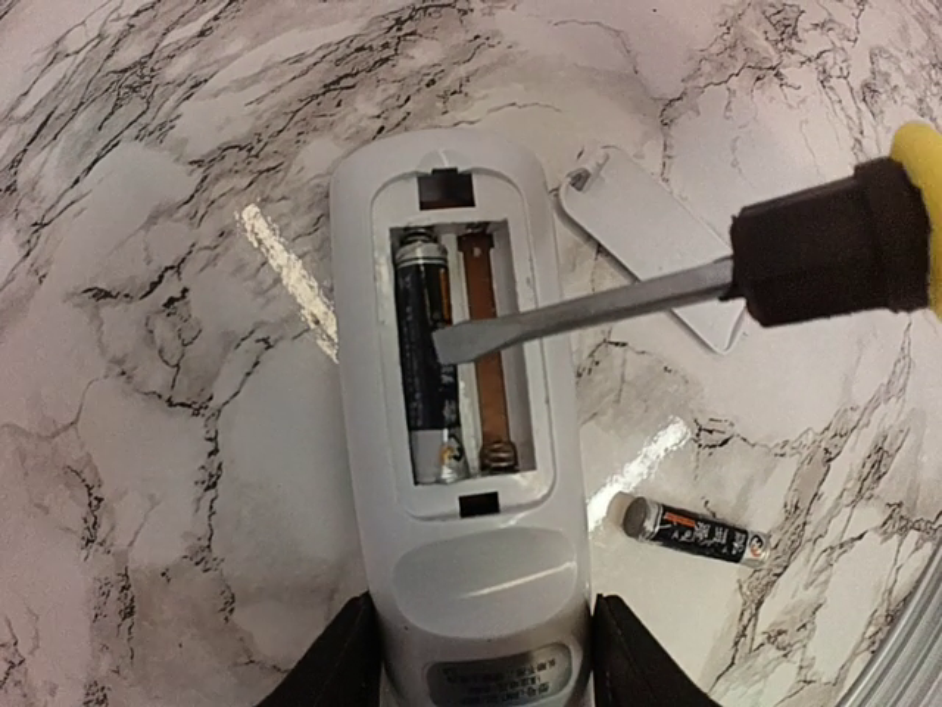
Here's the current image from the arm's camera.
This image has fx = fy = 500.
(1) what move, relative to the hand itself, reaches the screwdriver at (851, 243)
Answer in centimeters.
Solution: 3.1 cm to the right, 8.2 cm up, 2.9 cm back
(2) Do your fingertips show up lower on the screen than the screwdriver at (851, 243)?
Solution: yes
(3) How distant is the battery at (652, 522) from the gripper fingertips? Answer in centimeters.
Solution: 4.2 cm
